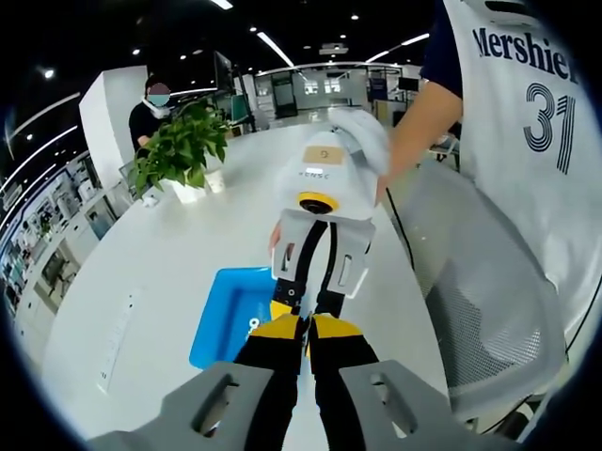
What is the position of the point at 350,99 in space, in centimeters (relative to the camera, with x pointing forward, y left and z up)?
(479.3, -132.4, 370.2)

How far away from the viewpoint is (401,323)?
0.237 metres

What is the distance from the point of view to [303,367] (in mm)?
211

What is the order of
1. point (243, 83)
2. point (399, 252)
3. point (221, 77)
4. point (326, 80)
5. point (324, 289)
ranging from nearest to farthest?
1. point (324, 289)
2. point (399, 252)
3. point (221, 77)
4. point (243, 83)
5. point (326, 80)

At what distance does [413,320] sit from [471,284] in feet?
0.352

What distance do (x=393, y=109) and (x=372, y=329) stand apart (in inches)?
201.58

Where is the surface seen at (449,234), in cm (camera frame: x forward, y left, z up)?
(27.9, -25.1, -1.3)

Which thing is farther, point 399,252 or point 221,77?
point 221,77

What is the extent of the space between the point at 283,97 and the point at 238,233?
5912 millimetres

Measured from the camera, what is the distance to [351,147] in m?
0.121

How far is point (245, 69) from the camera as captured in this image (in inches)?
165.84

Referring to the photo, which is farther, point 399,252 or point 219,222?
point 219,222

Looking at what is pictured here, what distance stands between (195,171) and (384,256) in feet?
1.867

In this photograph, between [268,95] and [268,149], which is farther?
[268,95]

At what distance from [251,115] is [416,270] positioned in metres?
1.833

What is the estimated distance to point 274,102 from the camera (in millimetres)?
5028

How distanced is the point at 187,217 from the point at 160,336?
0.404m

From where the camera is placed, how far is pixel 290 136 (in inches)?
48.31

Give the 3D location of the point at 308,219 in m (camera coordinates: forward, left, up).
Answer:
(0.177, -0.003, 0.007)

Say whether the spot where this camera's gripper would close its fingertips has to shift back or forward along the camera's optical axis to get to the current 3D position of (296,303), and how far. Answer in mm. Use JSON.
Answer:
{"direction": "forward", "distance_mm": 51}

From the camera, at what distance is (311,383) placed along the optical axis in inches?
7.56

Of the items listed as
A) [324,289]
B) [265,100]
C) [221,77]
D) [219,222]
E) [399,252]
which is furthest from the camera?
[265,100]

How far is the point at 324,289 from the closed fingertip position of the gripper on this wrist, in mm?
47

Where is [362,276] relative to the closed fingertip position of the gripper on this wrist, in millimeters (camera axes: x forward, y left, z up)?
(41, -45, 17)

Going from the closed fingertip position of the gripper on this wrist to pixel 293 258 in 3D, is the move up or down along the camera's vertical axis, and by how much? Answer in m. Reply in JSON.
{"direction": "up", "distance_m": 0.030}

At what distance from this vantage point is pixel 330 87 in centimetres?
465.5

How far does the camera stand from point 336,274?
160 millimetres
